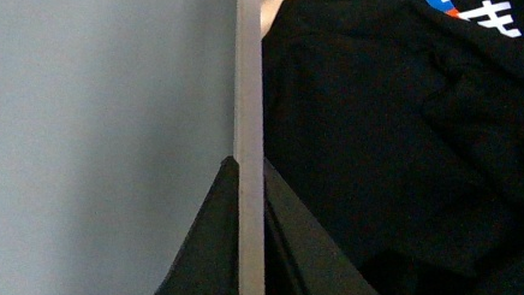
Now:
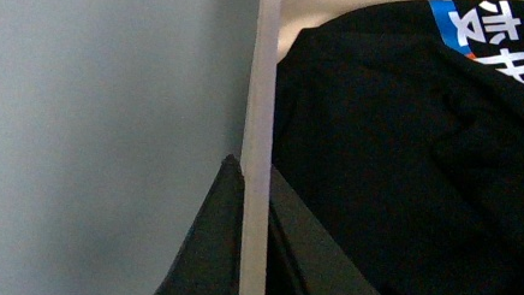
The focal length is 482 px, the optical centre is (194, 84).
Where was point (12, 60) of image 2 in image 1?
[107, 58]
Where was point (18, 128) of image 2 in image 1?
[116, 106]
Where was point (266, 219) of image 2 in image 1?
on the gripper
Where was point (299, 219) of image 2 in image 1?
on the gripper
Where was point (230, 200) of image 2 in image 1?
on the gripper
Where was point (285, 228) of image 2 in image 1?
on the gripper
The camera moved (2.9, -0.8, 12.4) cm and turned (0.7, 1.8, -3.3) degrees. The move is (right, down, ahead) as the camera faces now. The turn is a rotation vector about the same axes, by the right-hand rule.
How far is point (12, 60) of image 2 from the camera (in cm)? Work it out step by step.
Match in image 1: (107, 58)
Lens distortion: small
With the camera's turn undone = (107, 58) rotated by (-0.7, -1.8, 3.3) degrees = (93, 58)
Shift in x = 93 - 12 = 81 px
Pixels from centre = 93 - 194 = -101 px
Depth = (focal length * move right - pixels from centre * move ahead) / shift = (482 * 2.9 - (-101) * 12.4) / 81 = (1397.8 - (-1252.4)) / 81 = 2650.2 / 81 = 32.7 cm
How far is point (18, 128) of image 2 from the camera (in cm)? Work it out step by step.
Match in image 1: (116, 106)
Lens distortion: small
With the camera's turn undone = (116, 106) rotated by (-0.7, -1.8, 3.3) degrees = (99, 107)
Shift in x = 99 - 18 = 81 px
Pixels from centre = 99 - 194 = -95 px
Depth = (focal length * move right - pixels from centre * move ahead) / shift = (482 * 2.9 - (-95) * 12.4) / 81 = (1397.8 - (-1178)) / 81 = 2575.8 / 81 = 31.8 cm
